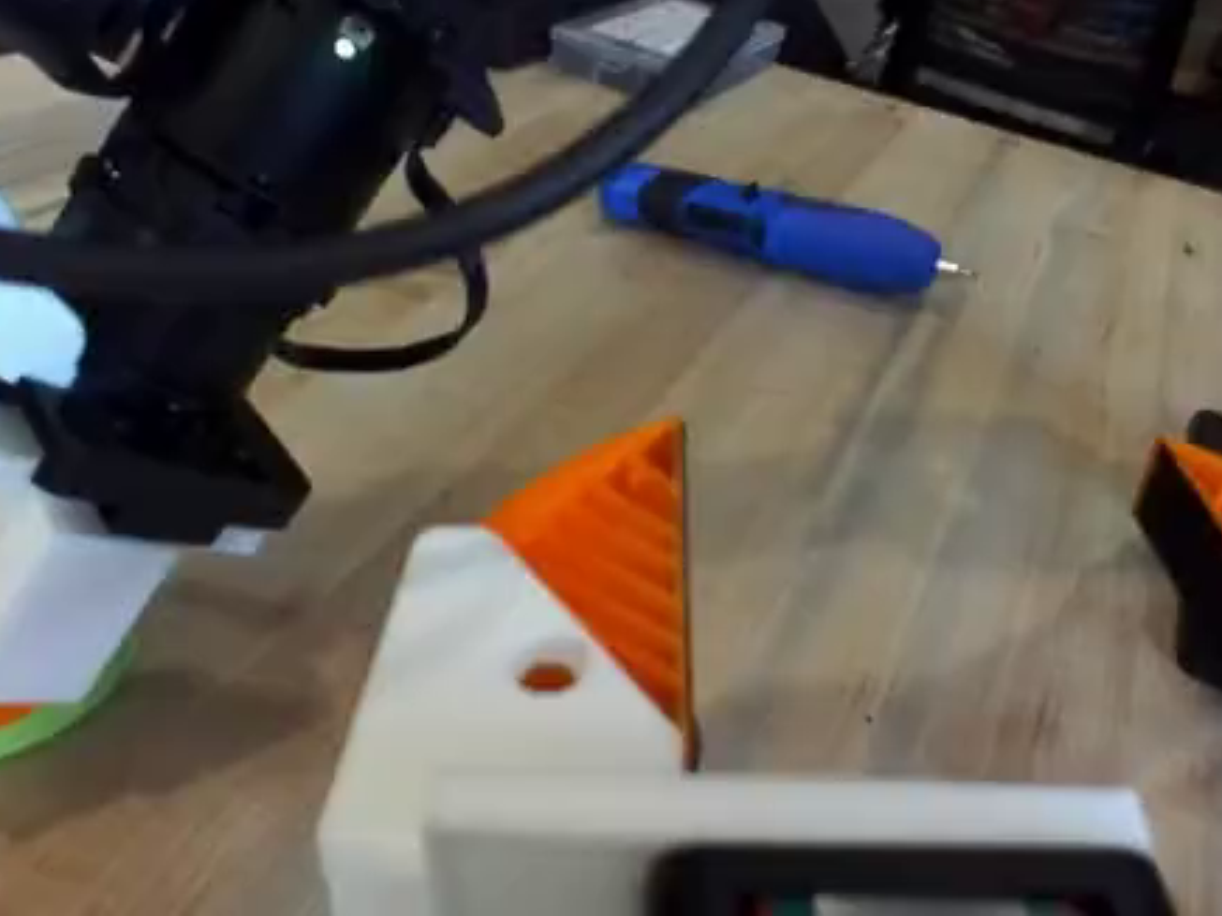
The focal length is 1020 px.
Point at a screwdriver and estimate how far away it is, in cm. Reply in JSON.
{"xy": [768, 220], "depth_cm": 59.9}
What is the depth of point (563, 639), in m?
0.122
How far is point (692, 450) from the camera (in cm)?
46.2
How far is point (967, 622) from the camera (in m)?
0.398
